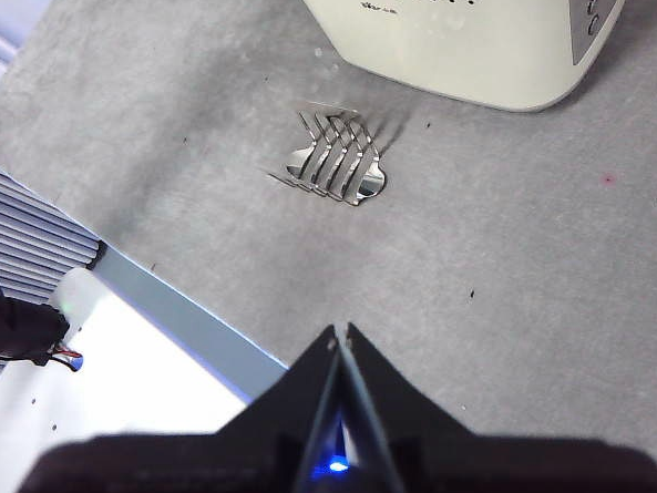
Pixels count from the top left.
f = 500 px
[request] what is distance of the spot at x=389, y=116 to the camera
[A] 48.6 centimeters
[B] 92.9 centimeters
[C] 177.6 centimeters
[reply] A
[request] For this image, determine the depth of the spot at x=123, y=376.
[A] 213.9 centimeters
[B] 53.9 centimeters
[C] 27.1 centimeters
[D] 107.4 centimeters
[reply] B
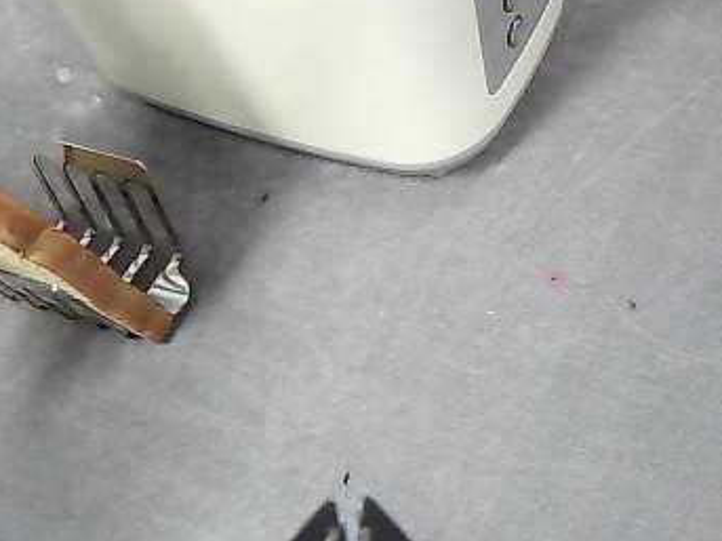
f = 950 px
[request] what is distance of the spot at x=371, y=41 to the camera
[A] 39.8 centimeters
[B] 9.2 centimeters
[C] 19.2 centimeters
[reply] A
[request] For this image, determine the depth of the spot at x=238, y=232.
[A] 88.6 centimeters
[B] 158.1 centimeters
[C] 49.7 centimeters
[reply] C
